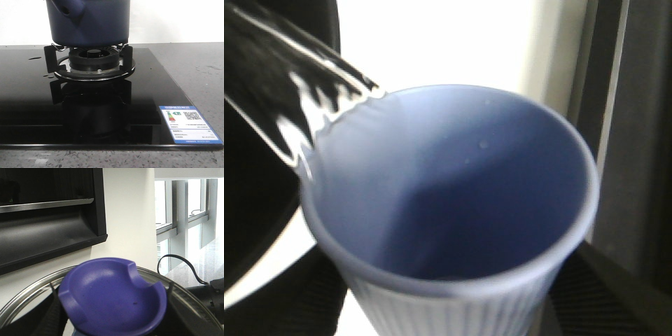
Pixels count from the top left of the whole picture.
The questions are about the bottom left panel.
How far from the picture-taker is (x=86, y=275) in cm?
12.2

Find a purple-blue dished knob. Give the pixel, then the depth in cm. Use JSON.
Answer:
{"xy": [112, 297], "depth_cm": 11.3}

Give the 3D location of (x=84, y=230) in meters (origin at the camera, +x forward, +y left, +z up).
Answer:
(0.505, 0.078, 0.060)

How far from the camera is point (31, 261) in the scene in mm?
385

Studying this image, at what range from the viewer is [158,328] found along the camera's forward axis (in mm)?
107

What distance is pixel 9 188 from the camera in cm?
35.9

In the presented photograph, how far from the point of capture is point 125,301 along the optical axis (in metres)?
0.111

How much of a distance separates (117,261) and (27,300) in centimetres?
10.2

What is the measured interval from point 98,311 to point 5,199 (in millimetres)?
352

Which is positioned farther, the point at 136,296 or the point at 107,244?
the point at 107,244

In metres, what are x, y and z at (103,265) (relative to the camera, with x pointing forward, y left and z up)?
(0.128, 0.006, -0.009)

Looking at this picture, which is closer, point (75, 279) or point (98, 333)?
point (98, 333)

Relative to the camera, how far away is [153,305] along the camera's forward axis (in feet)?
0.342

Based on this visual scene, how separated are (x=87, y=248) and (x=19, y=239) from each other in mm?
227

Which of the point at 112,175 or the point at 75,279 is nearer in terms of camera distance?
the point at 75,279

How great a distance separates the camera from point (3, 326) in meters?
0.066

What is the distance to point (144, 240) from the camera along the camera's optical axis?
2.670ft

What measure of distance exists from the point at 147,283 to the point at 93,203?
1.322 ft
